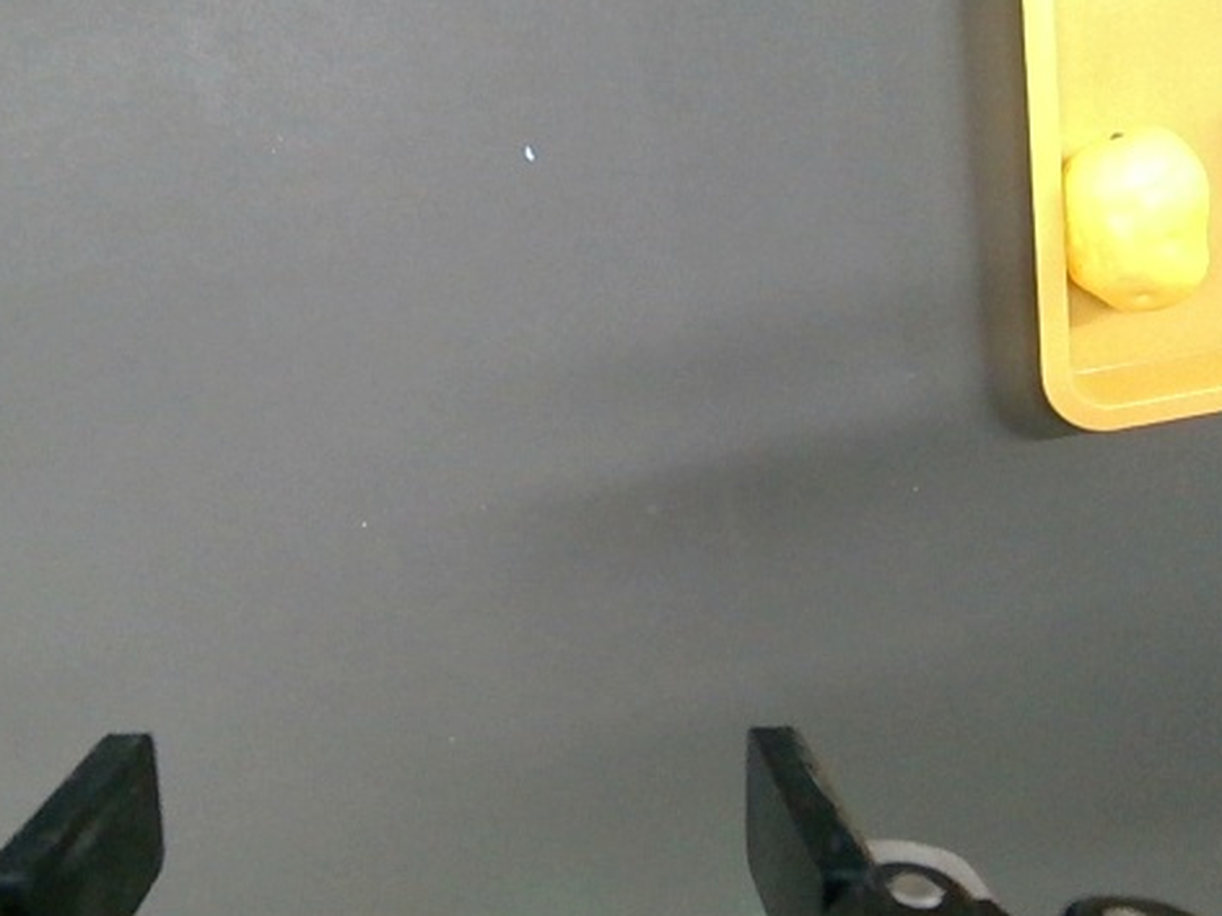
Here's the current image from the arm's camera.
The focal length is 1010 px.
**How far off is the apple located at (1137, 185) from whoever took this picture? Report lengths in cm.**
46.6 cm

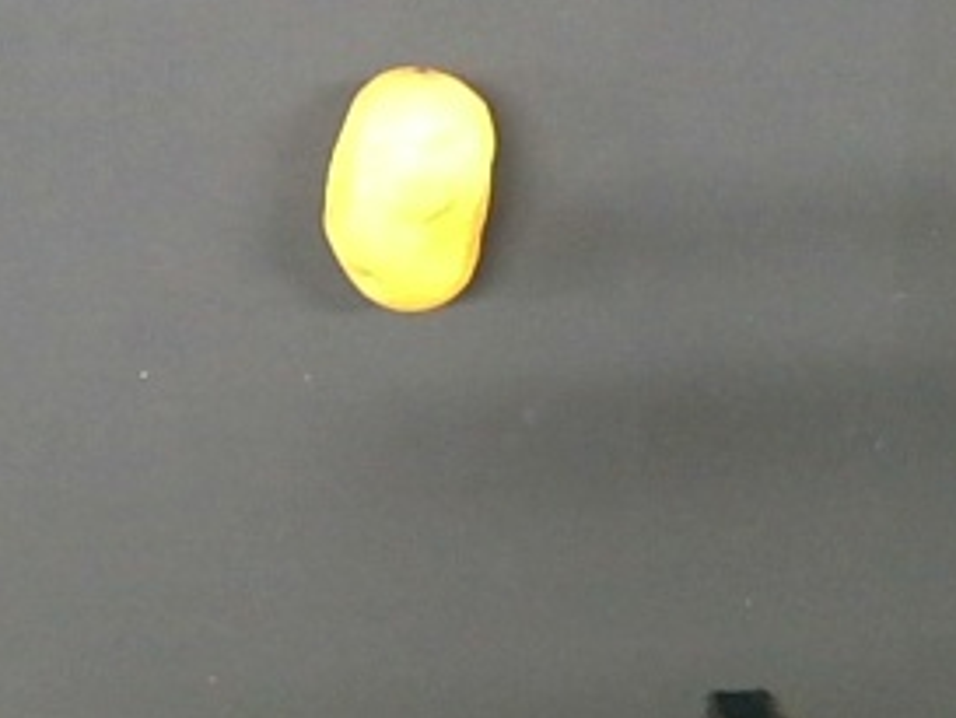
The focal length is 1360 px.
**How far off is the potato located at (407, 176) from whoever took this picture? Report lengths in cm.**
47.8 cm

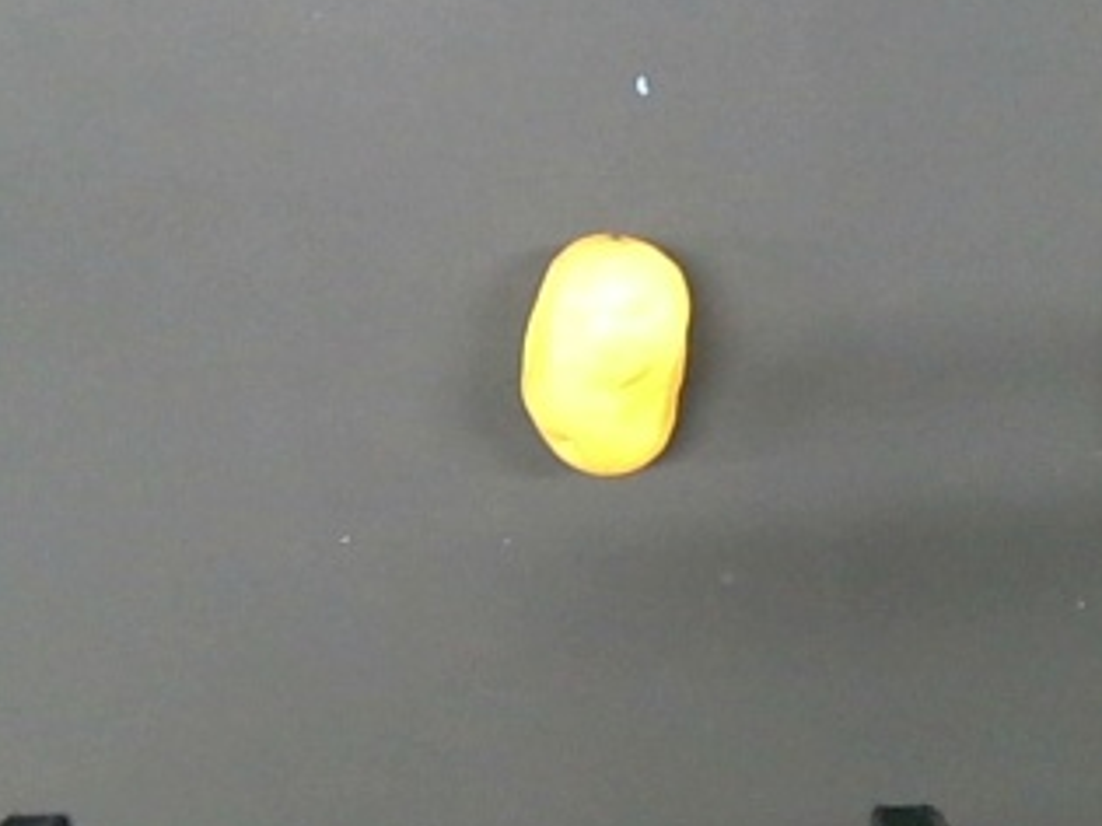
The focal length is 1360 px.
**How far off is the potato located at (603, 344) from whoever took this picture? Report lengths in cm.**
48.2 cm

